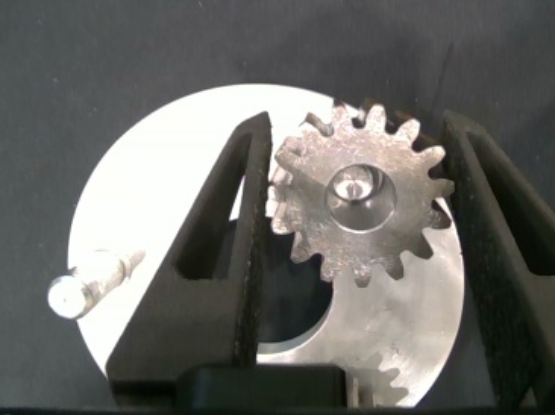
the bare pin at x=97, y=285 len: 30 mm
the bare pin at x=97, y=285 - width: 14 mm
